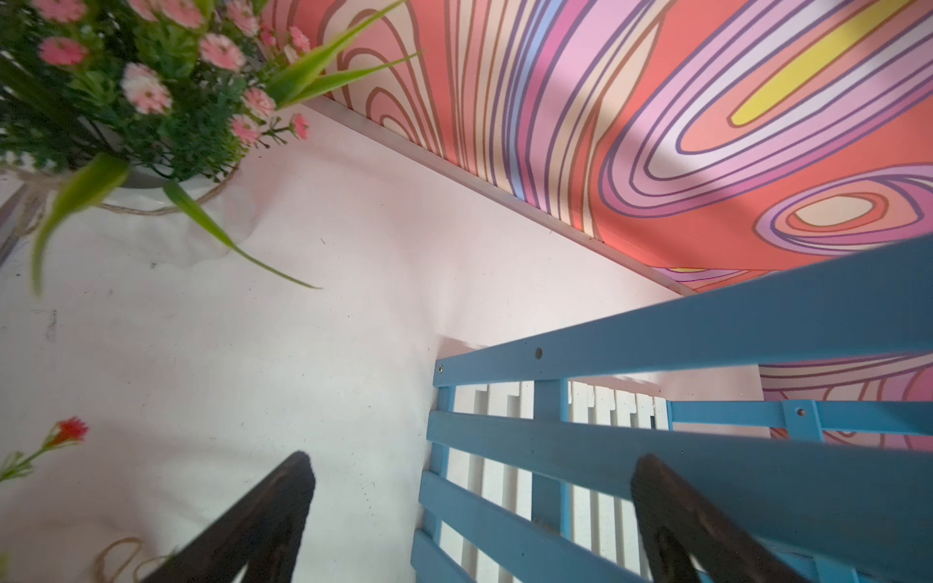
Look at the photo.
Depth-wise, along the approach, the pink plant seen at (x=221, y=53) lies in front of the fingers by 0.056 meters.
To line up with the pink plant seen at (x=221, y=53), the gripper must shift left.
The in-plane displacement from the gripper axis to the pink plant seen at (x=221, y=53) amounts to 0.075 meters to the left and 0.103 meters up.
